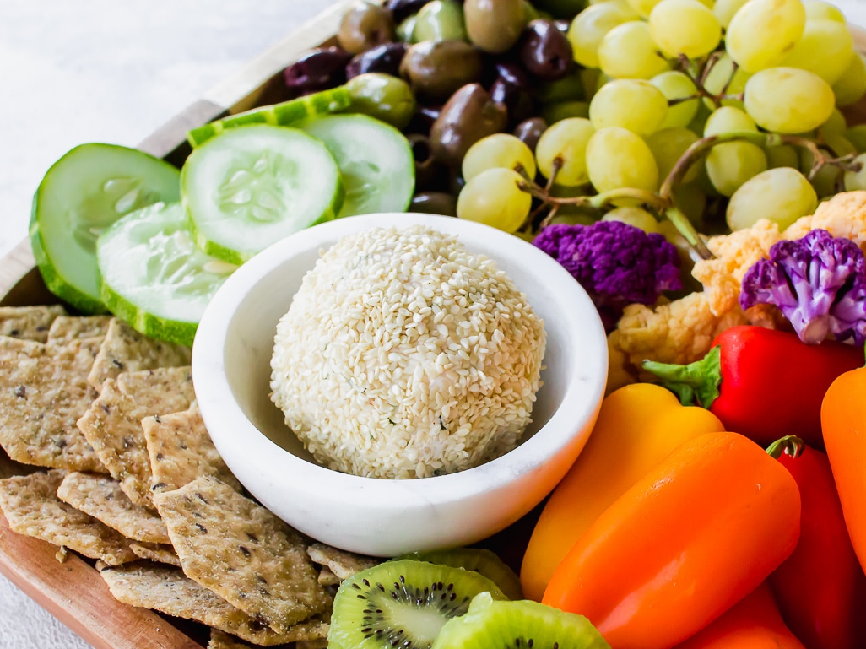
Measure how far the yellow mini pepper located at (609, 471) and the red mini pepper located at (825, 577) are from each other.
0.06 m
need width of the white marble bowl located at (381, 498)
0.10 m
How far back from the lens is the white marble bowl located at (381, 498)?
0.30 m
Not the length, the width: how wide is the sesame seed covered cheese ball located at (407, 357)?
0.06 m
